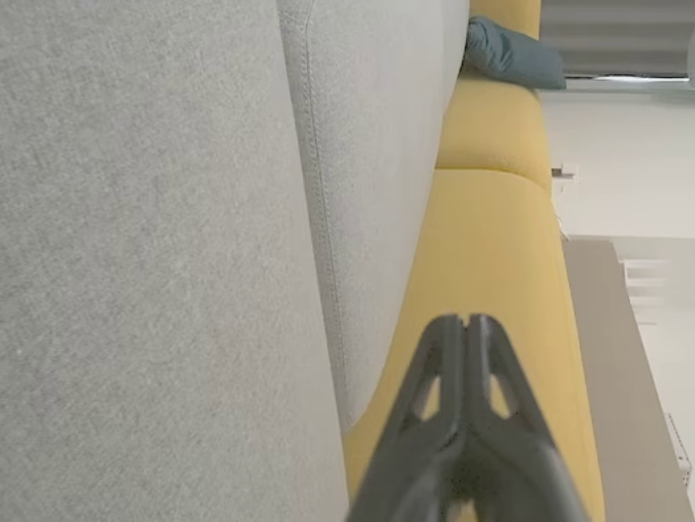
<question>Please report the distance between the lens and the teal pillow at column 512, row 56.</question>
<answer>240.4 cm.</answer>
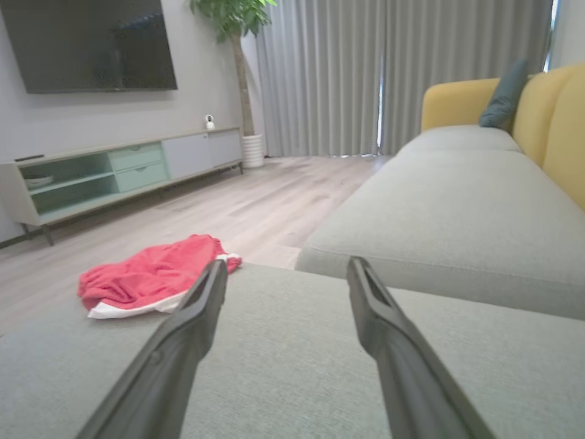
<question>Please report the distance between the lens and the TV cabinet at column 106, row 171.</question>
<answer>208.3 cm.</answer>
